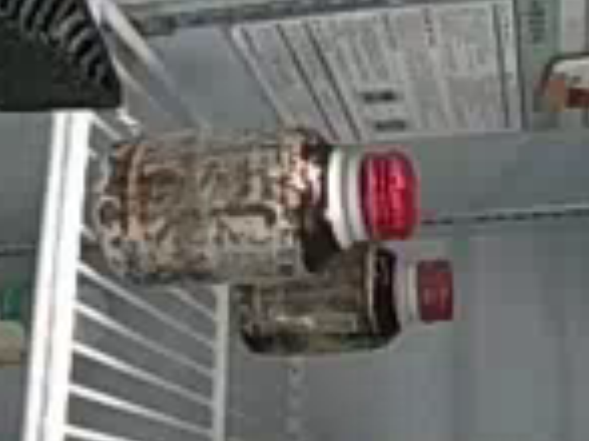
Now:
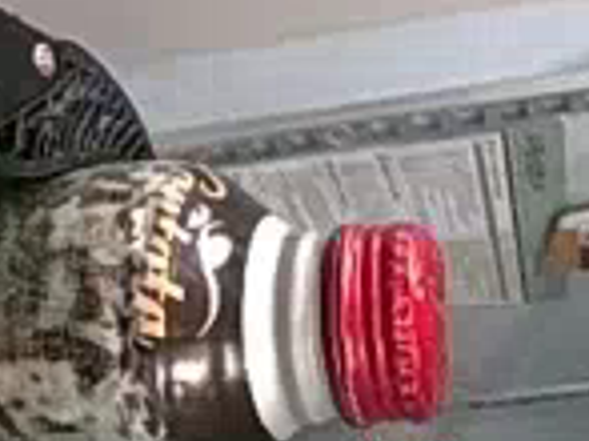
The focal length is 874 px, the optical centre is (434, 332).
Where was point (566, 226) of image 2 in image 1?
[558, 71]
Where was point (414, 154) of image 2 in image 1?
[450, 10]
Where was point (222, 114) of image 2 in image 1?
out of view
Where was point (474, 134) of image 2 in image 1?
out of view
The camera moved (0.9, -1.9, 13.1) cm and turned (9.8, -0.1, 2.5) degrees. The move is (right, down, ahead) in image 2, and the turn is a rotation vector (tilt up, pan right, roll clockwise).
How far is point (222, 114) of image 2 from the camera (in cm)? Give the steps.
Match in image 1: out of view, so can't triangulate
Depth ~ 28.0 cm
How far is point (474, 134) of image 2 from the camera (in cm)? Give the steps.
Match in image 1: out of view, so can't triangulate
Depth ~ 29.4 cm
